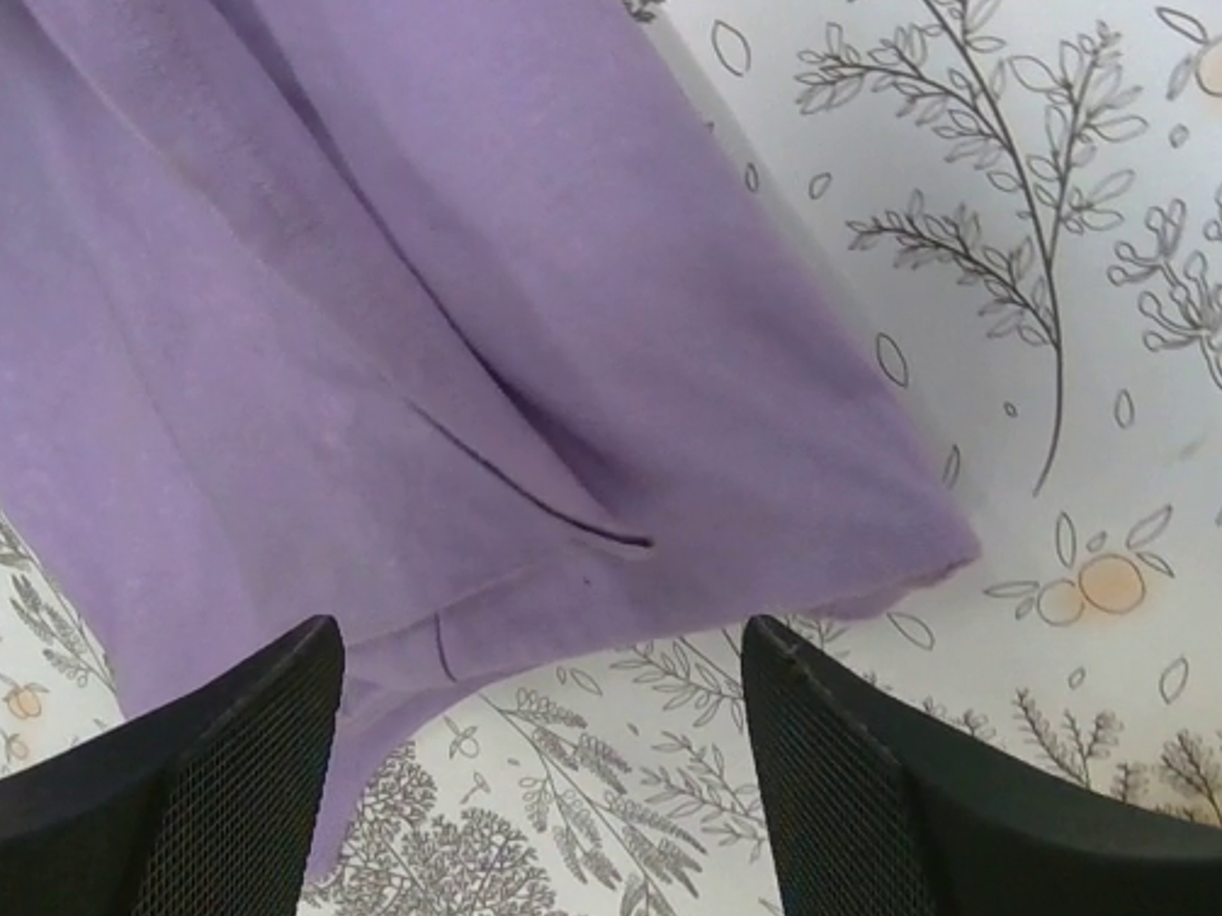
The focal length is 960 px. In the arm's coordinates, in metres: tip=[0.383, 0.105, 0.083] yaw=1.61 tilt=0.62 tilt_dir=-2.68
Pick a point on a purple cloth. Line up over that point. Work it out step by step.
Purple cloth: at (321, 270)
Spot straight below the gripper: (613, 533)
Error right in the picture ≈ -0.056 m
Error up in the picture ≈ 0.052 m
Picture right, in the arm's axes = (cos(yaw), sin(yaw)) = (cos(1.61), sin(1.61)) = (-0.039, 0.999)
Picture up, in the arm's axes = (-sin(yaw), cos(yaw)) = (-0.999, -0.039)
Move = error right × picture right + error up × picture up = -0.056 × (-0.039, 0.999) + 0.052 × (-0.999, -0.039) = (-0.050, -0.058) m
Target = tip + move = (0.383, 0.105) + (-0.050, -0.058) = (0.333, 0.047) m
Distance to move = √((-0.050)² + (-0.058)²) = 0.077 m
Lined up before the move (within 0.02 m)? 0.077 ≥ 0.02, so no
